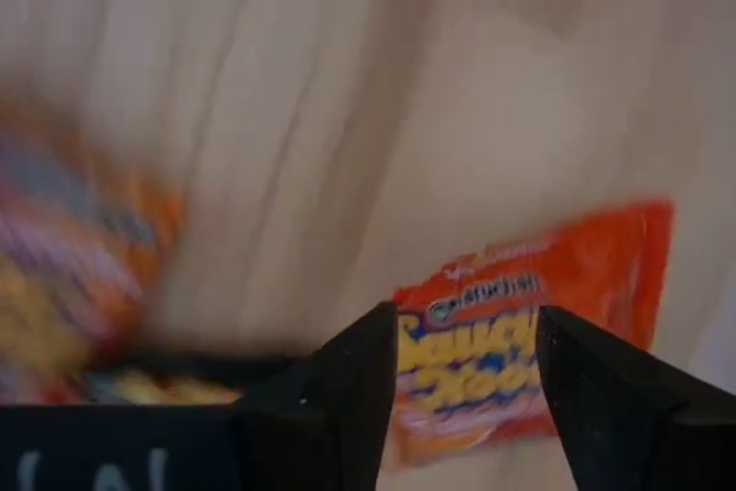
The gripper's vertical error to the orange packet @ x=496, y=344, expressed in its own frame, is 5 cm down.
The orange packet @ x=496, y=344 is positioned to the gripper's right.
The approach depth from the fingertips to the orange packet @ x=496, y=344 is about 7 cm.
